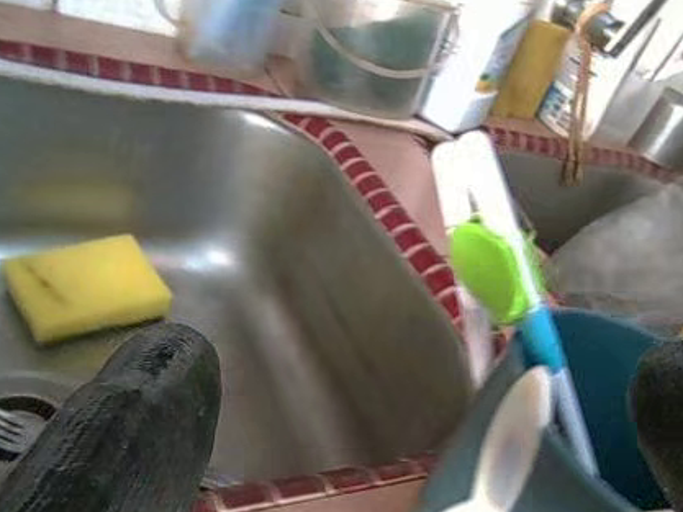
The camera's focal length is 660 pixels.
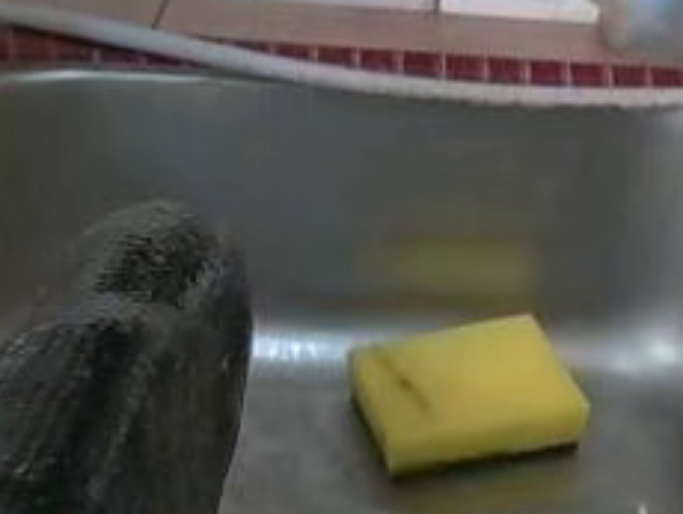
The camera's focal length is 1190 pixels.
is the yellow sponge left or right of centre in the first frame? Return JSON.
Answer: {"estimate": "left"}
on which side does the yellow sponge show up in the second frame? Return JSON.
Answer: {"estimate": "right"}
